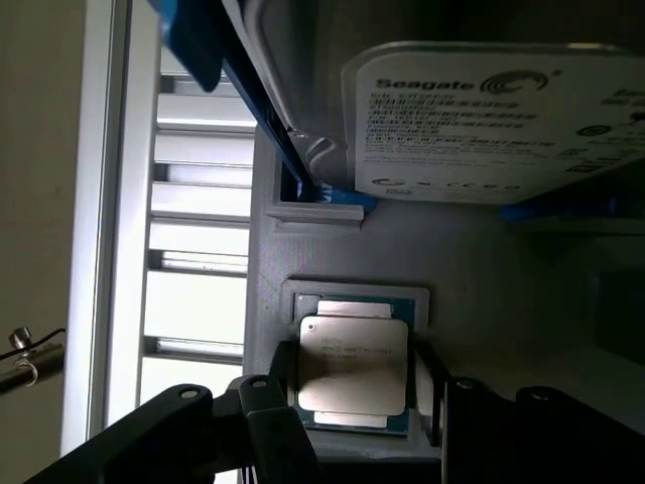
1. Guess how far the cpu @ <352, 368> is from the lens.
(A) 31.3 centimetres
(B) 14.8 centimetres
(B) 14.8 centimetres
2. Out of the surface at <443, 114> and the surface at <99, 337>, which is closer in?
(A) the surface at <99, 337>
(B) the surface at <443, 114>
(B) the surface at <443, 114>
3. please estimate depth for the surface at <352, 359>
(A) 21.4 centimetres
(B) 10.4 centimetres
(C) 14.9 centimetres
(C) 14.9 centimetres
4. which one is more distant the surface at <418, 358> or the surface at <116, 221>
(A) the surface at <418, 358>
(B) the surface at <116, 221>
(B) the surface at <116, 221>
5. Tell me which of the surface at <286, 425> and the surface at <208, 227> is more distant from the lens.
(A) the surface at <208, 227>
(B) the surface at <286, 425>
(A) the surface at <208, 227>
